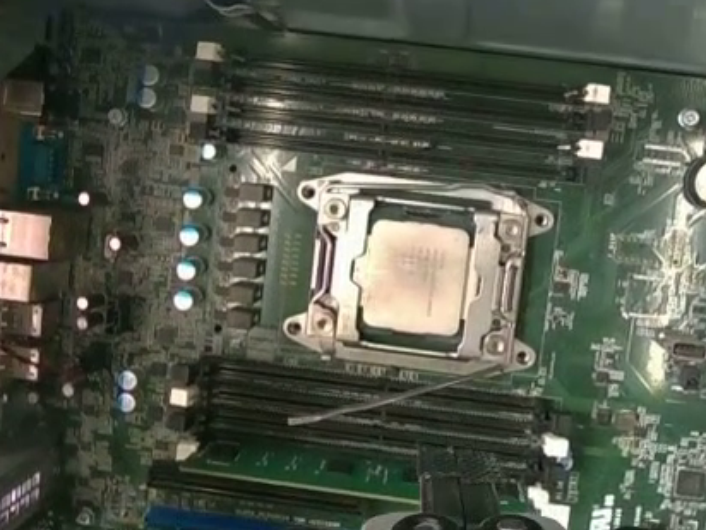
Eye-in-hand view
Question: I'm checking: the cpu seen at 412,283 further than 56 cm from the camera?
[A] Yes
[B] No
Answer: [B]

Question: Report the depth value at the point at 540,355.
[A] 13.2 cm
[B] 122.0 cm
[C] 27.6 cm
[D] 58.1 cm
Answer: [C]

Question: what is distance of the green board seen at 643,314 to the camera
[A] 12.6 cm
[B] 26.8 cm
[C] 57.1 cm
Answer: [B]

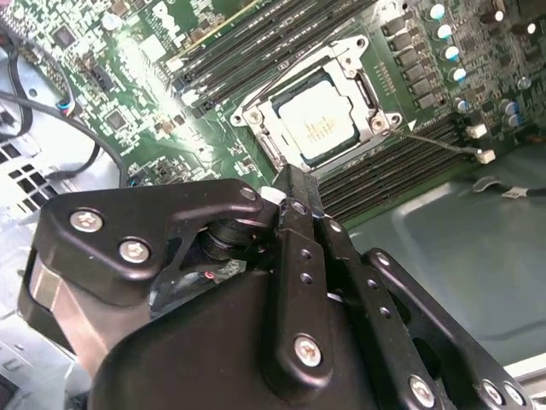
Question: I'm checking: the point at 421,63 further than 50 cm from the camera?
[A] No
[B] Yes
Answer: [A]

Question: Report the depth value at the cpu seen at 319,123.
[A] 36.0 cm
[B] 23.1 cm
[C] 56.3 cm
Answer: [B]

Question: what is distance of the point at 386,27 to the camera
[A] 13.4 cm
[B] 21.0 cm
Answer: [B]

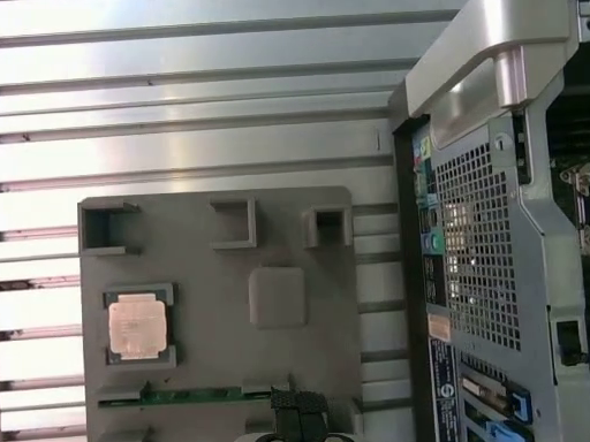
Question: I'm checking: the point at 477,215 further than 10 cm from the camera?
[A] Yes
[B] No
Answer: [A]

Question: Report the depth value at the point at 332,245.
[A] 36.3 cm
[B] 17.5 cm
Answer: [A]

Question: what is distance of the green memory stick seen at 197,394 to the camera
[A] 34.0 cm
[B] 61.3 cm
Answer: [A]

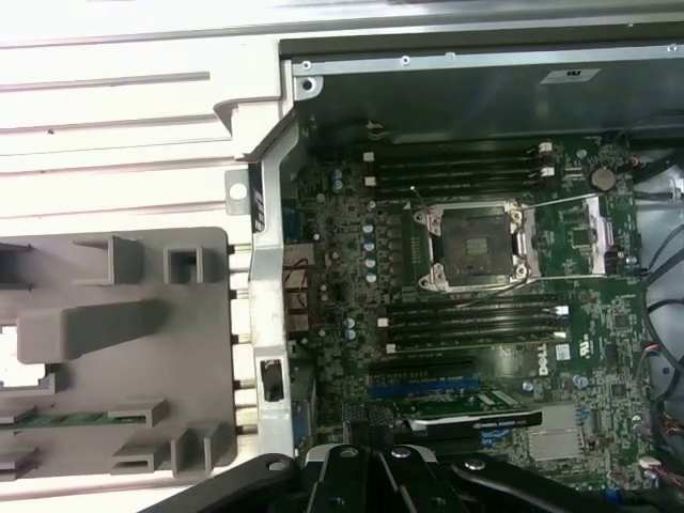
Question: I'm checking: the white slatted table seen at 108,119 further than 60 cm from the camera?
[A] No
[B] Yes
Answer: [A]

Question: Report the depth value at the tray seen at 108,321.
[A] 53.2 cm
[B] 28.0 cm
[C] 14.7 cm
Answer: [B]

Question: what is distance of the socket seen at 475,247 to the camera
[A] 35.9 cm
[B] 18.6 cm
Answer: [A]

